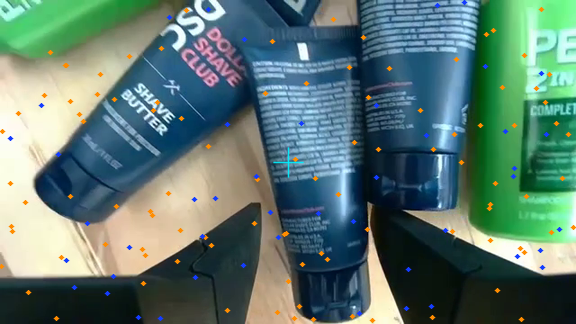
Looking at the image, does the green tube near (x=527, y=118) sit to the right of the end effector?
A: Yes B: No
A: Yes
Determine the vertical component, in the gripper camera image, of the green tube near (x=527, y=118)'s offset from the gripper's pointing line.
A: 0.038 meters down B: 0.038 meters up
B: 0.038 meters up
